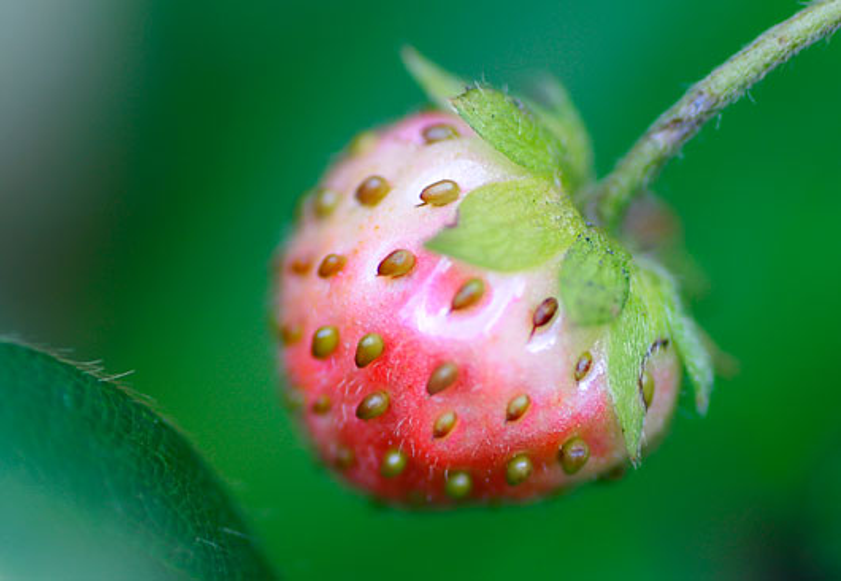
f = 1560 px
What's the grasp width for the strawberry at 475,310? (in inches) About 0.5 inches across.
How long is the green calyx at its longest point? (in inches) Looks like 0.6 inches.
Straight-line distance, the strawberry at 475,310 to the green leaf at 633,357? (in inches) That's roughly 0.2 inches.
Depth to the strawberry at 475,310, please. (in inches) Close to 1.9 inches.
